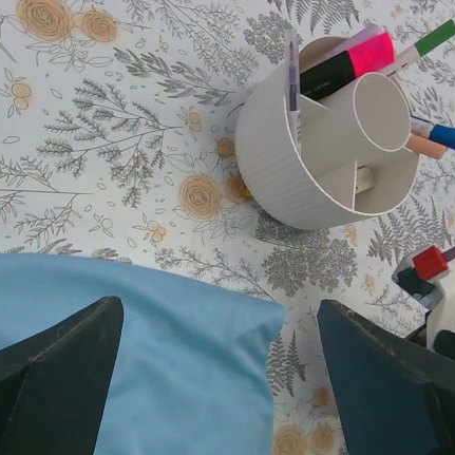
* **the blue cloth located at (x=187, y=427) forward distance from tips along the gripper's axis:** 2 cm
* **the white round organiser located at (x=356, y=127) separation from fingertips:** 21 cm
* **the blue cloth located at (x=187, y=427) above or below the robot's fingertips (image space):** below
